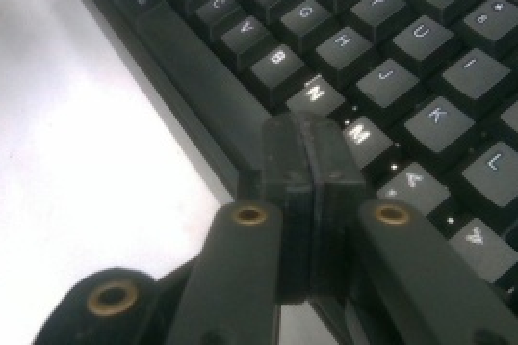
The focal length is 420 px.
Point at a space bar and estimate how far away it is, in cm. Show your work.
Position in the image: (233, 114)
Edges: (187, 101), (228, 69)
Size in the image = sqrt((228 - 187)**2 + (101 - 69)**2) = 52 px
Real size ~ 1.7 cm
Distance = focal length * real size / size in the image = 420 * 1.7 / 52 = 13.7 cm
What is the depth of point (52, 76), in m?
0.18
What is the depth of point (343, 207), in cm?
7.4
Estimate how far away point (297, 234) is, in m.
0.07
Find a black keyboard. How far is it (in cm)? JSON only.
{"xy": [330, 0], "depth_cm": 14.4}
